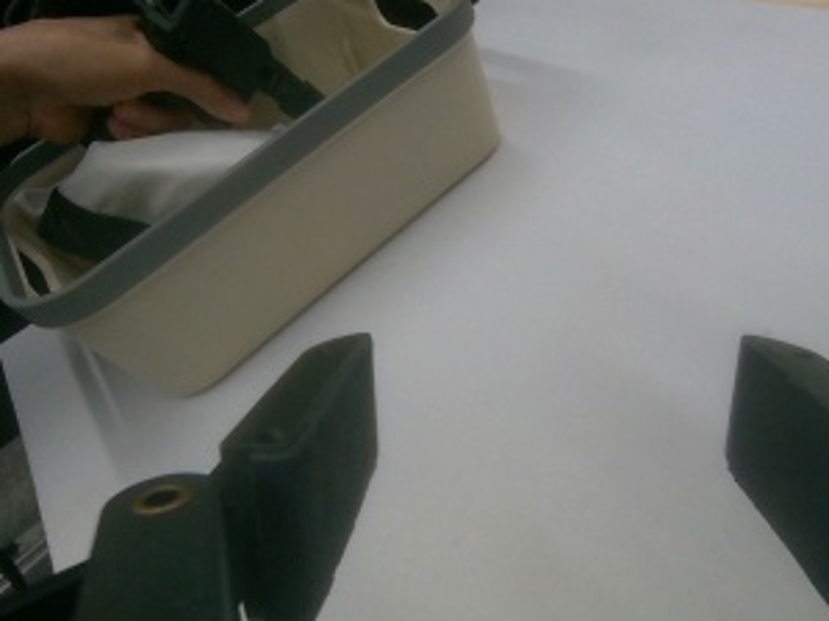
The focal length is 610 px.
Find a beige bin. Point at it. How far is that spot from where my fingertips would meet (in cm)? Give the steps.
Where the fingertips would meet: pixel (545, 367), depth ≈ 11.2 cm
Beige bin: pixel (187, 298), depth ≈ 27.6 cm
Forward = object depth - fingertip depth = 27.6 - 11.2 = 16.4 cm
Right of the fingertips ≈ -15.2 cm
Down from the fingertips ≈ -2.2 cm
Total distance = sqrt(forward^2 + right^2 + down^2) = sqrt(16.4^2 + (-15.2)^2 + (-2.2)^2) = 22.5 cm
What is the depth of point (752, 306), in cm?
24.4
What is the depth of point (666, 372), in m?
0.24
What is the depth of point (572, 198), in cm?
31.9
